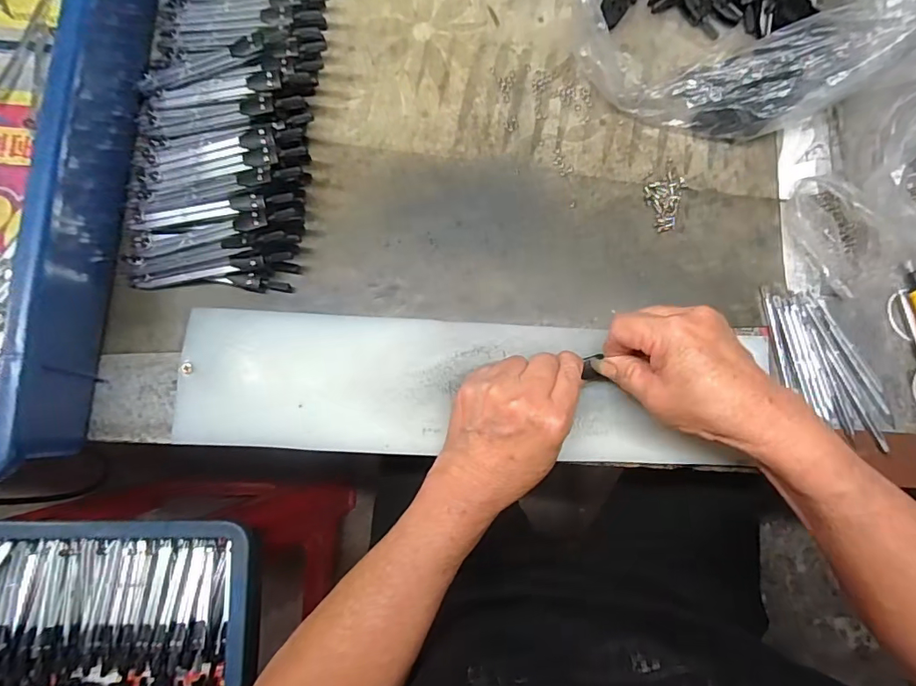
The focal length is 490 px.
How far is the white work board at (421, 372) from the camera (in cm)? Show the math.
Opposite edges: (172, 424), (736, 454)
Real size ≈ 38.8 cm
Size in the image = sqrt((736 - 172)^2 + (454 - 424)^2) = 565 px
Distance = focal length * real size / size in the image = 490 * 38.8 / 565 = 33.6 cm
